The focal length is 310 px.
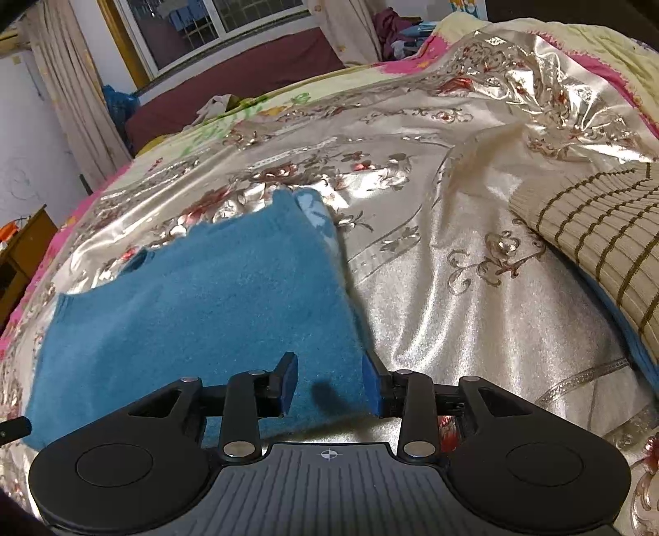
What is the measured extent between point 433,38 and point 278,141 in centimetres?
81.3

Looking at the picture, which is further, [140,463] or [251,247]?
[251,247]

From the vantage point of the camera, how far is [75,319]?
293 mm

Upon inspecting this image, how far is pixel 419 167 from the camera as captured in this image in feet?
1.077

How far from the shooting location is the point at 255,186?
16.49 inches

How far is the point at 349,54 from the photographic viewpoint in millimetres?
1483

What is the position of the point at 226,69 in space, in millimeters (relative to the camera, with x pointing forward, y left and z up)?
(1547, 680, 1396)

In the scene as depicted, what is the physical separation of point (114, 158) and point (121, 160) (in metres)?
0.059

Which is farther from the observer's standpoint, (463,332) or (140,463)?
(463,332)

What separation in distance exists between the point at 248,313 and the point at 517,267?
0.688 feet

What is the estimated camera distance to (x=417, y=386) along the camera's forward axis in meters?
0.086

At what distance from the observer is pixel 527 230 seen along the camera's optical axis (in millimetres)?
227

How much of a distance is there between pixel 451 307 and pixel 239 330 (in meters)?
0.154

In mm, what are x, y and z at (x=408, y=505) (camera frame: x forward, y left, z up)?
(42, -13, -38)

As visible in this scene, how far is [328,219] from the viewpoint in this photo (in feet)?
0.980

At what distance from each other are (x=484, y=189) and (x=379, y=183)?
122 mm

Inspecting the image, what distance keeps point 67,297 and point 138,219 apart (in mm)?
263

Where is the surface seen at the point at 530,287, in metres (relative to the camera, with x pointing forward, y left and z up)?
(0.188, -0.143, -0.001)

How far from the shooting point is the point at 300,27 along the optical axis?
1.452m

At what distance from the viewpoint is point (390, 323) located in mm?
221

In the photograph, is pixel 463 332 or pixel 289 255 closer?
pixel 463 332

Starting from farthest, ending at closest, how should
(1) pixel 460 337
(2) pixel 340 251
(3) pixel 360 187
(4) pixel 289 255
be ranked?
(3) pixel 360 187, (2) pixel 340 251, (4) pixel 289 255, (1) pixel 460 337

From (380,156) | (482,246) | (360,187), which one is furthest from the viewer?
(380,156)
